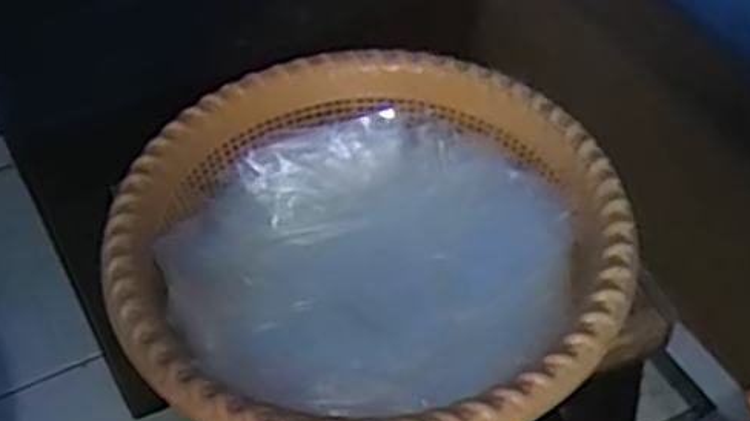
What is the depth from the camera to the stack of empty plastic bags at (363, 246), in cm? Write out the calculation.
Edges: (155, 257), (570, 257)
Physical size across the line of sight: about 24.0 cm
Size in pixels = 570 - 155 = 415 px
Focal length: about 920 px
Distance from the camera = focal length * physical size / size in pixels = 920 * 24.0 / 415 = 53.2 cm
